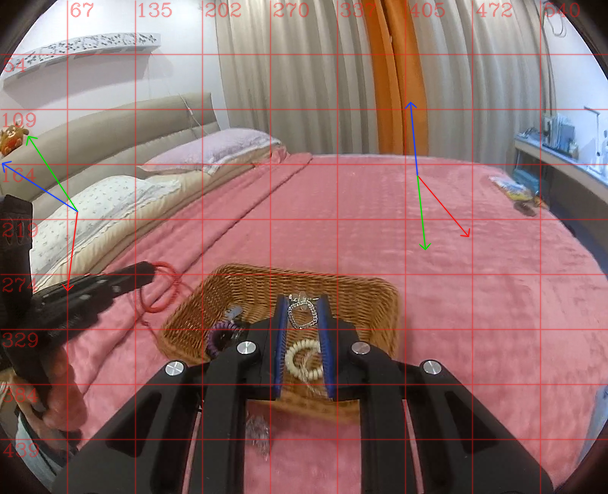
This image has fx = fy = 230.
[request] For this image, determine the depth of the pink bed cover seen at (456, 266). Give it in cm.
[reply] 37.0
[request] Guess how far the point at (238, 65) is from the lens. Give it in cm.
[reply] 166.4
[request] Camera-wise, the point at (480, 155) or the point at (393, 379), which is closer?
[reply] point at (393, 379)
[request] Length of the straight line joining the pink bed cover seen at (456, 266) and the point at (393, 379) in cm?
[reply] 40.2
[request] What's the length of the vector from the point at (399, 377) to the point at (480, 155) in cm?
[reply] 212.5
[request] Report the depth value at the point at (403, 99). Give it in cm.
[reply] 144.1
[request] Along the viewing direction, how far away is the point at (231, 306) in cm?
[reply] 37.0
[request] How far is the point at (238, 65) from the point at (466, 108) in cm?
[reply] 203.9
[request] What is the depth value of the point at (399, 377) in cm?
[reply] 6.2
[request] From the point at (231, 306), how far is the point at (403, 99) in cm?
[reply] 187.4
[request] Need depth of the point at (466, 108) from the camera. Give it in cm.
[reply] 127.5
